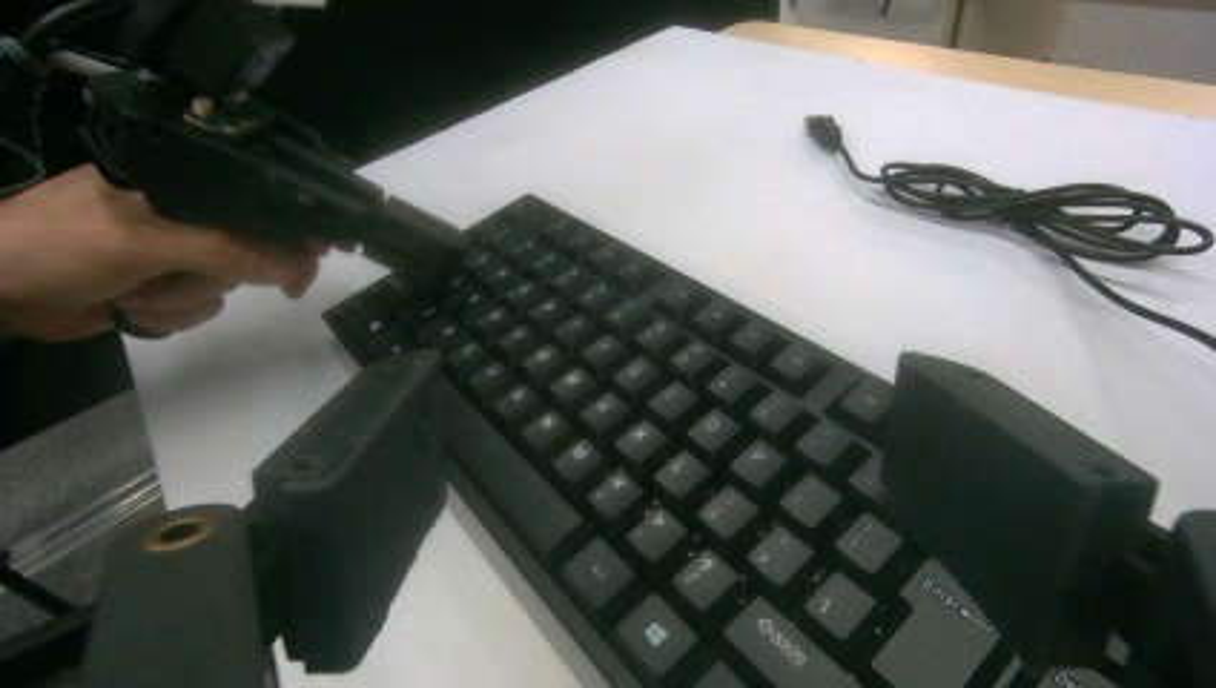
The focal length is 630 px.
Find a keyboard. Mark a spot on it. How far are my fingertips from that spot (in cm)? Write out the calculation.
Where the fingertips would meet: at (656, 380), depth: about 11.2 cm
Keyboard: at (663, 431), depth: about 21.0 cm
Forward = object depth - fingertip depth = 21.0 - 11.2 = 9.8 cm
Right of the fingertips: about 1.0 cm
Down from the fingertips: about 2.3 cm
Total distance = sqrt(forward^2 + right^2 + down^2) = sqrt(9.8^2 + 1.0^2 + 2.3^2) = 10.1 cm
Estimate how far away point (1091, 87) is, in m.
0.40
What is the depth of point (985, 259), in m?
0.27
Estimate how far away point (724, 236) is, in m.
0.32
